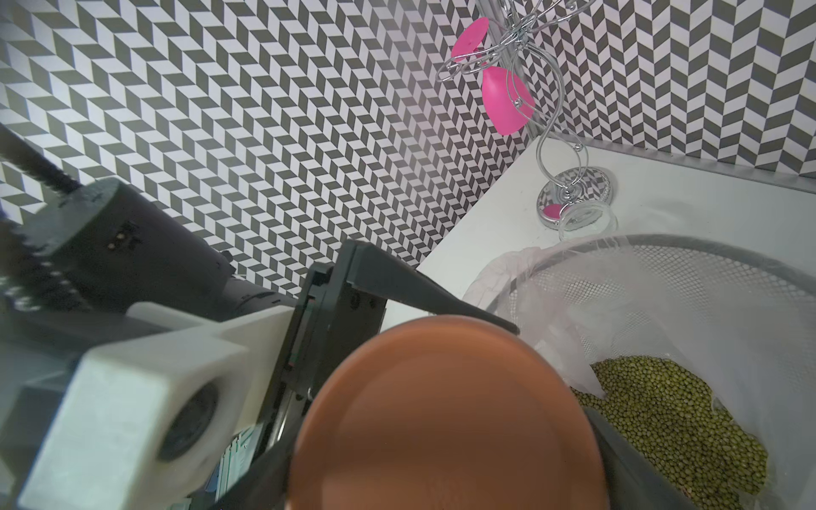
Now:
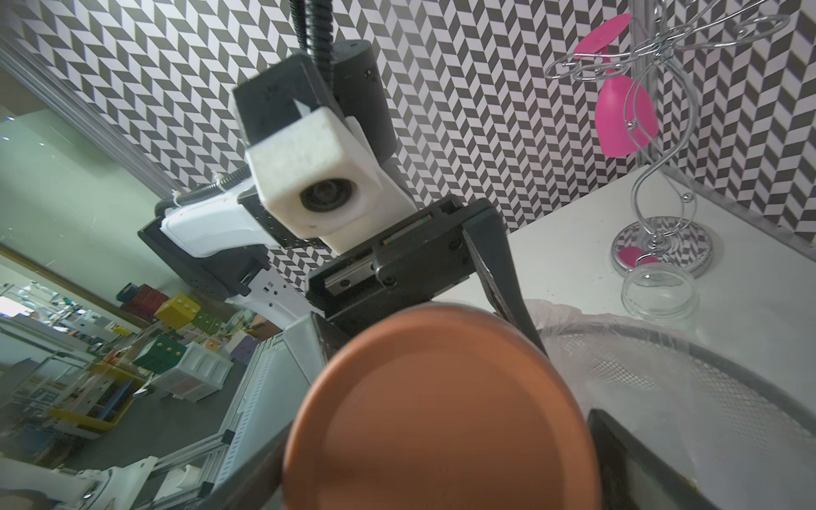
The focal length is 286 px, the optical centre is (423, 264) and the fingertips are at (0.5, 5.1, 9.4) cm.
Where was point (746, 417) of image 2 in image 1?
[681, 272]
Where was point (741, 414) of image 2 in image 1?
[678, 271]
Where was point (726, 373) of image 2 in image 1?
[657, 245]
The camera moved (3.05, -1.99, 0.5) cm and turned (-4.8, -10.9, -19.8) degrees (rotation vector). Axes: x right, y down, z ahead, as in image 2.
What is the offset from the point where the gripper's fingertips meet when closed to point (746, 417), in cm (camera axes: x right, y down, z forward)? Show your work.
Same point in image 1: (681, 272)
Lens distortion: small, but non-square pixels can throw off triangulation
Estimated depth ≈ 16.1 cm
Right of the camera ≈ 18.2 cm
Down from the camera ≈ 8.0 cm
From the fingertips = (right, down, depth) - fingertips = (18.2, 8.0, 16.1) - (0.5, 5.1, 9.4) = (17.7, 2.9, 6.7) cm
Between the fingers? no
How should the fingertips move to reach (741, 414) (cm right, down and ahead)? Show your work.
Same point in image 1: (678, 271)
Lens distortion: small, but non-square pixels can throw off triangulation
Estimated depth ≈ 16.2 cm
Right of the camera ≈ 18.1 cm
Down from the camera ≈ 7.9 cm
From the fingertips = (right, down, depth) - fingertips = (18.1, 7.9, 16.2) - (0.5, 5.1, 9.4) = (17.6, 2.8, 6.8) cm
Between the fingers? no
